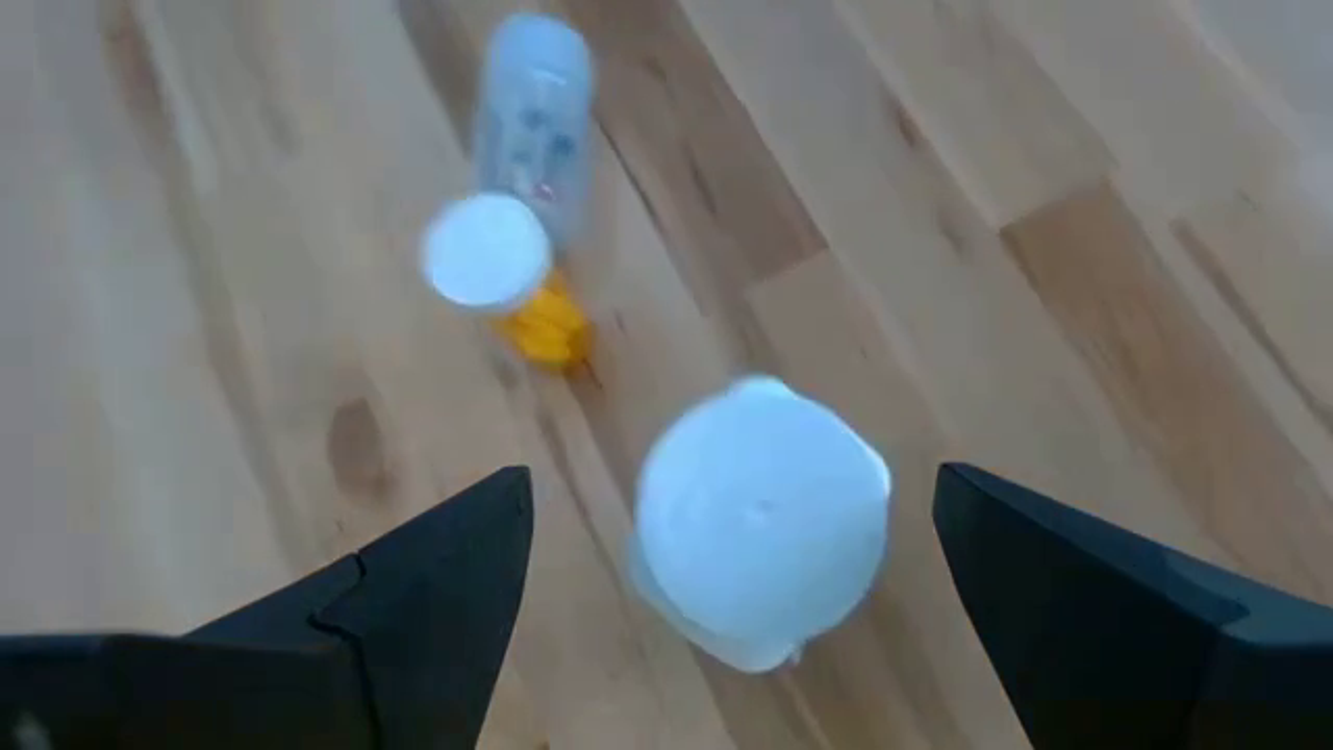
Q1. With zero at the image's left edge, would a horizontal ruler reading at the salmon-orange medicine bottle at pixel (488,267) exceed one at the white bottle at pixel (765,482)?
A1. No

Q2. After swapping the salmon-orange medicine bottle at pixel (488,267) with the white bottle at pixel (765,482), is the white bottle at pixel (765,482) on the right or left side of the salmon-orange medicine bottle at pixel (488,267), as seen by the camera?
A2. Left

